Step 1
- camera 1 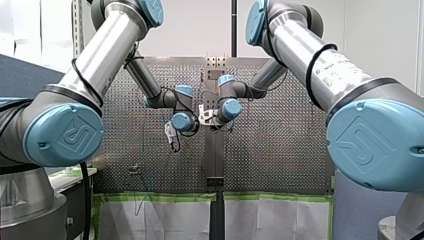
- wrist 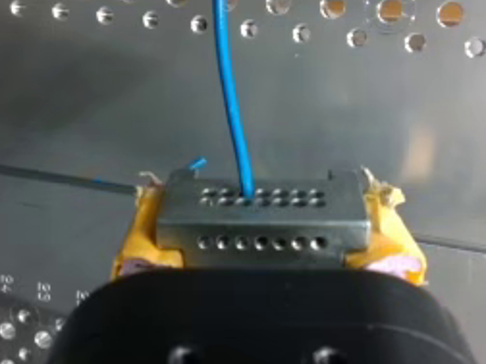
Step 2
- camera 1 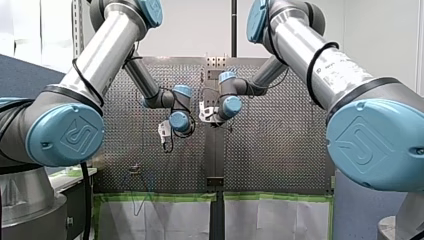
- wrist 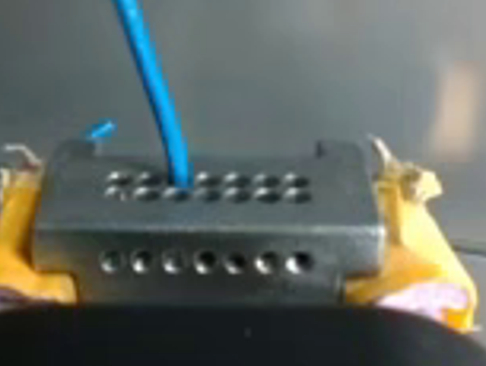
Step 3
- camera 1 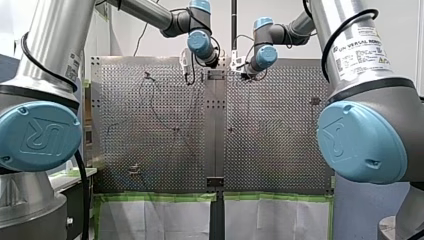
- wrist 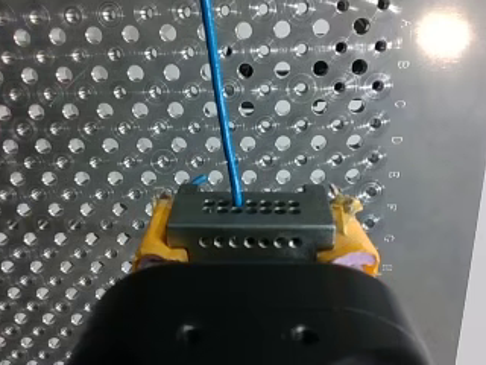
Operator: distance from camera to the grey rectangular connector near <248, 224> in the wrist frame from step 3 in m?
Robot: ~0.116 metres
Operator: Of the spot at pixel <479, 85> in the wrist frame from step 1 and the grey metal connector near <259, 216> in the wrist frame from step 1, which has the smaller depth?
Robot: The grey metal connector near <259, 216> in the wrist frame from step 1
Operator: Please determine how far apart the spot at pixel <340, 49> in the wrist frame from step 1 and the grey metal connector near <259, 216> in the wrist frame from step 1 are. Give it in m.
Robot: ~0.110 metres
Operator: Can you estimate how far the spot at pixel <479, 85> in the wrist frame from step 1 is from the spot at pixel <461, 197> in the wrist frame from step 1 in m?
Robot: ~0.040 metres
